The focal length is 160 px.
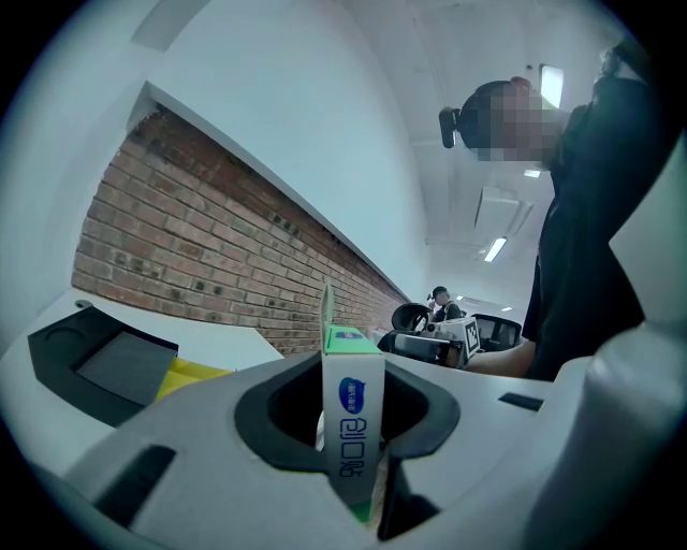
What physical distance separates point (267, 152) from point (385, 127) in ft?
4.294

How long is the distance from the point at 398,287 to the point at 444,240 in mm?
2300

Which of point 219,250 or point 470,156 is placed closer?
point 219,250

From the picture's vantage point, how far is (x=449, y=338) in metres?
0.244

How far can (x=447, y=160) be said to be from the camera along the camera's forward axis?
1762 millimetres

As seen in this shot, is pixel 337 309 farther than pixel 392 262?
No

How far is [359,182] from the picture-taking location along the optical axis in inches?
40.12

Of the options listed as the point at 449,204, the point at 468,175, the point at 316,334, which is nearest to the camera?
the point at 316,334

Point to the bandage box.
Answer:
(354, 424)

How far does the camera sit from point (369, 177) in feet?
3.656

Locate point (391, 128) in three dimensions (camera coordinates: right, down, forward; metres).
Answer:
(0.483, -1.435, 1.266)

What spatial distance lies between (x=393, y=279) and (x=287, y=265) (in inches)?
57.09

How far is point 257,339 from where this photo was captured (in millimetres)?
641

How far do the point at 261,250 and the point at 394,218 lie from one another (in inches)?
54.75

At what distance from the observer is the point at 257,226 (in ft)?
2.271

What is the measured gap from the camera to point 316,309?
113.0 cm

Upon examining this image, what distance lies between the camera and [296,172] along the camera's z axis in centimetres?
63.8

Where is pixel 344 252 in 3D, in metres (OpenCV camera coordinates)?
(0.010, -0.153, 1.275)
